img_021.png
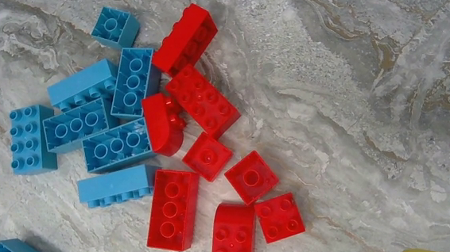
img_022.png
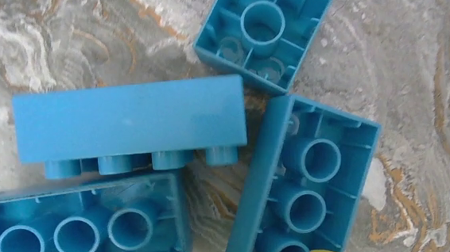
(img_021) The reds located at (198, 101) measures 3.2 cm across.
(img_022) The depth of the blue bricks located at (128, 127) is 8.5 cm.
